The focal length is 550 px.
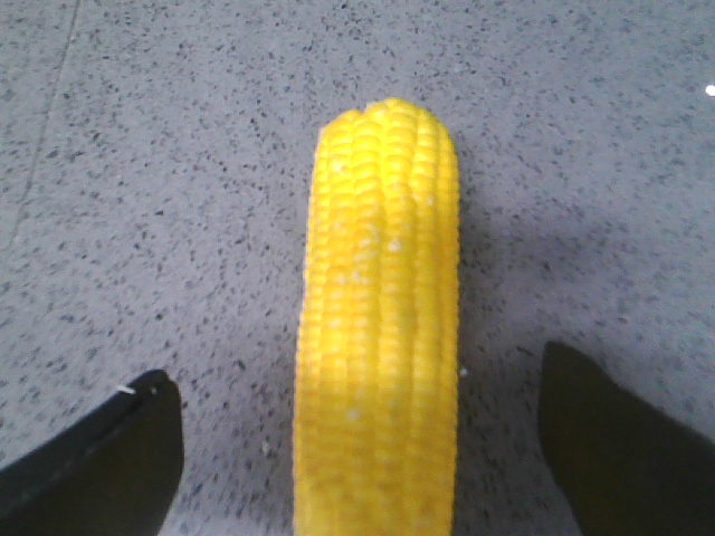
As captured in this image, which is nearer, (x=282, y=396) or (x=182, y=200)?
(x=282, y=396)

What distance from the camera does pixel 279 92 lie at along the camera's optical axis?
0.720ft

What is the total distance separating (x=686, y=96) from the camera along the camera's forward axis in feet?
0.743

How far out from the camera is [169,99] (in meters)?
0.216

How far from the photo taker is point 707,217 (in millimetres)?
210

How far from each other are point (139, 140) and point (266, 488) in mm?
134

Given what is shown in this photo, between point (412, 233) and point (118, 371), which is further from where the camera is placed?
point (118, 371)

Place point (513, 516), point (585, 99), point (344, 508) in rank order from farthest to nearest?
point (585, 99) > point (513, 516) > point (344, 508)

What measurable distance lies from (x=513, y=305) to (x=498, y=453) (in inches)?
1.98

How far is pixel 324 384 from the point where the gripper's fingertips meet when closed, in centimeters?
3.1

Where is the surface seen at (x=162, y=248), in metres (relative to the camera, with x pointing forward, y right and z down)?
(0.198, -0.069, -0.002)

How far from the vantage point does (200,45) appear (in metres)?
0.225

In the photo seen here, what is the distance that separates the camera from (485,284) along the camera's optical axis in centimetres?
19.8

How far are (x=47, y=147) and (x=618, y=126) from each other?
0.221 metres

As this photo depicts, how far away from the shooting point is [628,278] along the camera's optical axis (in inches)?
7.91

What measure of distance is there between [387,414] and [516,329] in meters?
0.074

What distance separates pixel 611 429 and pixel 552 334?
0.107 meters

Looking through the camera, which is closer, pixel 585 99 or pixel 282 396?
pixel 282 396

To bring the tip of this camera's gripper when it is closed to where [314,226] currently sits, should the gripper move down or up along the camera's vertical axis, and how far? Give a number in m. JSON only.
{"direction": "up", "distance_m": 0.041}

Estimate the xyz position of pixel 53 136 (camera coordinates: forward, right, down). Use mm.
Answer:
(209, -114, -45)

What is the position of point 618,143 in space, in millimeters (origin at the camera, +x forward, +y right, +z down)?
(218, 104, -44)

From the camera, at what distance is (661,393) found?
0.188 meters

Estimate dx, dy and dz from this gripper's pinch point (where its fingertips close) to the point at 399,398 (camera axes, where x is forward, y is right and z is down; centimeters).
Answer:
(2.5, 0.9, 0.5)

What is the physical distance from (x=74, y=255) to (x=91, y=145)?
4.3 cm

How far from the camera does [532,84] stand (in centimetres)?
22.5

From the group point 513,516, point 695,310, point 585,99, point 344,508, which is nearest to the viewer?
point 344,508

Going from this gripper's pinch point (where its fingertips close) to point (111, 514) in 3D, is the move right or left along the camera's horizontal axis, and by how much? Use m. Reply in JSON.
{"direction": "left", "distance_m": 0.041}
